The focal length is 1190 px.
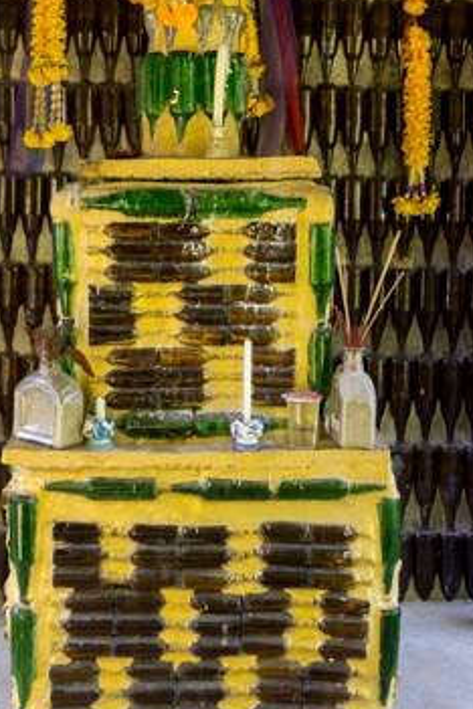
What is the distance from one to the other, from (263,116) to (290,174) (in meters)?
1.29

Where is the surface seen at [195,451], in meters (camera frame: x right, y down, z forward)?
(-0.12, 0.28, 3.43)

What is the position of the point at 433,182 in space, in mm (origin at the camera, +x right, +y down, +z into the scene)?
(934, -814, 5609)

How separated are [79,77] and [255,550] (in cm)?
285

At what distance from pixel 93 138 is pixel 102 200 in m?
2.04

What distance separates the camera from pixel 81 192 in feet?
11.8

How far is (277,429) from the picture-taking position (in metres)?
3.66

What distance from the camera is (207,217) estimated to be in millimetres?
3598

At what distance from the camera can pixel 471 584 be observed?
5824mm

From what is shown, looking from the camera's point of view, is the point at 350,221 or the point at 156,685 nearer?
the point at 156,685

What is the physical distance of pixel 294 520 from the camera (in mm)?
3450

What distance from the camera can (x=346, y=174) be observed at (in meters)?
5.61

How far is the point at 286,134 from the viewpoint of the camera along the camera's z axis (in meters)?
4.96

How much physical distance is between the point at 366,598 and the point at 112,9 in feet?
10.4

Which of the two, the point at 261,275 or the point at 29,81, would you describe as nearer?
the point at 261,275

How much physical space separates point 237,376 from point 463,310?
7.66 feet

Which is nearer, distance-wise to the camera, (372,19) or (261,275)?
(261,275)

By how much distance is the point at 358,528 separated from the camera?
3.45m

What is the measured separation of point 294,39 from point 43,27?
1142 mm

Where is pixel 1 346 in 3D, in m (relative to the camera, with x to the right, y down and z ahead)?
(-1.11, -0.04, 5.57)

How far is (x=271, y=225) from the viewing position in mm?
3608
